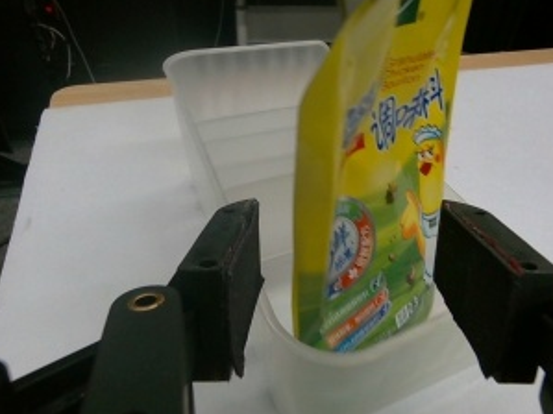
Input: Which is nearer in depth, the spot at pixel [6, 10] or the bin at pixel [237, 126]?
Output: The bin at pixel [237, 126].
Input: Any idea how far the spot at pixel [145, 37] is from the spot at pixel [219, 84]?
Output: Approximately 144.2 centimeters.
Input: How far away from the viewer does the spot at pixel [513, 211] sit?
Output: Approximately 29.9 centimeters.
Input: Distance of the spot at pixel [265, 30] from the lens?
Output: Approximately 163.0 centimeters.
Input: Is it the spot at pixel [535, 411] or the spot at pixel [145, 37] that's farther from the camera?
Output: The spot at pixel [145, 37].
